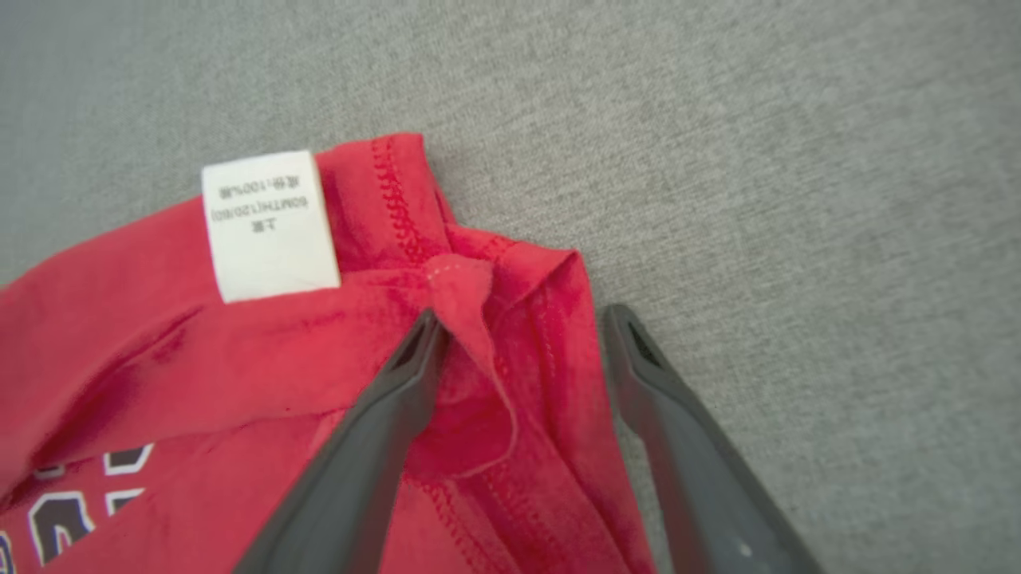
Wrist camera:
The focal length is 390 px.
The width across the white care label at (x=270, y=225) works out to 2.9 centimeters.
